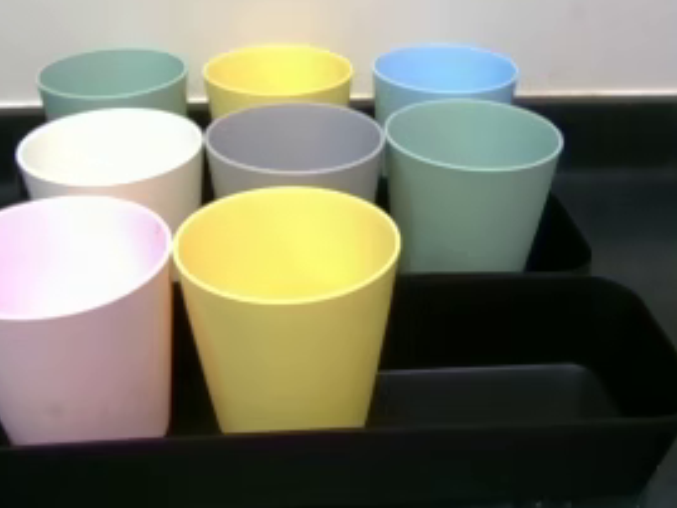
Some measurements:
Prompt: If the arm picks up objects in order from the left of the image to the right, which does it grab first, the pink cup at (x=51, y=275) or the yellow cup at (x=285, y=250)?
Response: the pink cup

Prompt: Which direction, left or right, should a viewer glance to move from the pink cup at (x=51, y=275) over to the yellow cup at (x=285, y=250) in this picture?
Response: right

